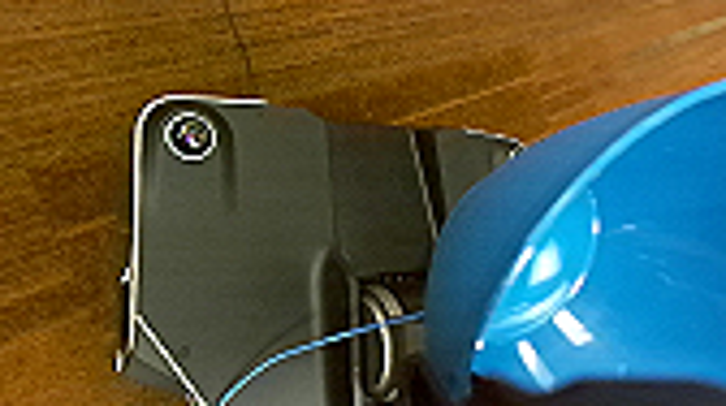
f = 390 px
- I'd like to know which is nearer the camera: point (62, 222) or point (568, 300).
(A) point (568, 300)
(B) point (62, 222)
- (A)
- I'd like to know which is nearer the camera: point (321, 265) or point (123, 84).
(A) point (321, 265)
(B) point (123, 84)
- (A)
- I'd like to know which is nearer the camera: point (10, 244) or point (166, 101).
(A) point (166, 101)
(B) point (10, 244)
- (A)
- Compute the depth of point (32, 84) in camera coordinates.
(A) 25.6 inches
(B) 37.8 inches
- (A)
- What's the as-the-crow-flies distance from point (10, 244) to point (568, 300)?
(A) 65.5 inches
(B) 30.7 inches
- (B)
